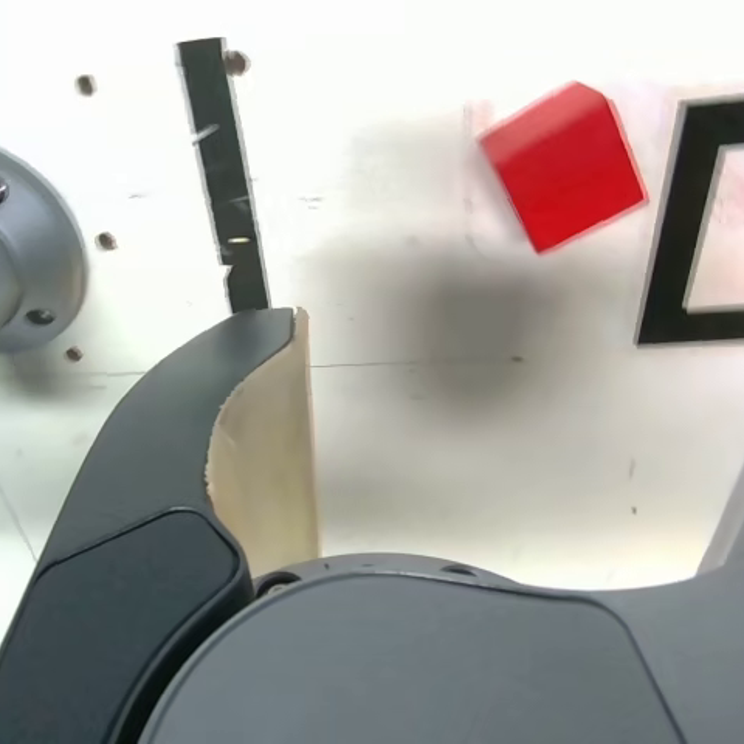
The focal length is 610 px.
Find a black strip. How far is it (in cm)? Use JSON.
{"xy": [206, 84], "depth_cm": 24.1}
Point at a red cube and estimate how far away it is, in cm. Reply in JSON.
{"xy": [561, 158], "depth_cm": 20.5}
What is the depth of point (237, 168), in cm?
25.8
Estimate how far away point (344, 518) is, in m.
0.363
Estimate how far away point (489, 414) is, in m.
0.313
